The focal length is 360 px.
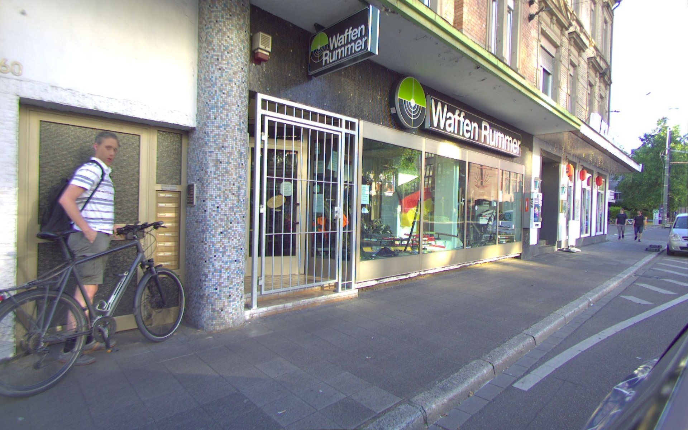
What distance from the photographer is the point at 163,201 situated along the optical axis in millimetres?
4142

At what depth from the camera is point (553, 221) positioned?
13.2 metres

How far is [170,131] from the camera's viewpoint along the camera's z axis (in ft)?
13.6

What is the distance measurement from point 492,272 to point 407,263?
2.60 metres

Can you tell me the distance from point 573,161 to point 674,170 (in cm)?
5007

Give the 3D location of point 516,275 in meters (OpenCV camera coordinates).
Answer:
(3.84, 1.34, 7.70)

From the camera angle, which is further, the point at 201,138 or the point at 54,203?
the point at 201,138

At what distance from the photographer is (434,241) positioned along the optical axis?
26.0 ft

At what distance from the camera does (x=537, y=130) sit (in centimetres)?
1062

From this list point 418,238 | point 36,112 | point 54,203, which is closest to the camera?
point 54,203

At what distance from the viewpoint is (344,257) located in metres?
5.68

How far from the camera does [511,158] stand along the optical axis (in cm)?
969

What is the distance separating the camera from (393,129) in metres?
6.08

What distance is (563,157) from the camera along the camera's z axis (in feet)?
42.2

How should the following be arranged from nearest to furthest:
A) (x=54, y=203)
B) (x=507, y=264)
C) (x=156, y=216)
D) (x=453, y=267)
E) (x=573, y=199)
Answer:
(x=54, y=203), (x=156, y=216), (x=453, y=267), (x=507, y=264), (x=573, y=199)

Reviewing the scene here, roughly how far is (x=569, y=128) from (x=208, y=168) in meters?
10.5

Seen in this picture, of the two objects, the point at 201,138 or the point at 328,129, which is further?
the point at 328,129

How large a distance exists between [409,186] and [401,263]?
7.47 feet

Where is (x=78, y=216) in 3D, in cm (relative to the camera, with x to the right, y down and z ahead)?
(-219, 4, 299)

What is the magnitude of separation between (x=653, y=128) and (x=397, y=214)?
62281mm

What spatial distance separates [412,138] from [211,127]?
3833mm

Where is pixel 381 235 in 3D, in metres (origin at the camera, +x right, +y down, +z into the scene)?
(0.90, 0.49, 7.52)

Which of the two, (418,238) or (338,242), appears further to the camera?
(418,238)
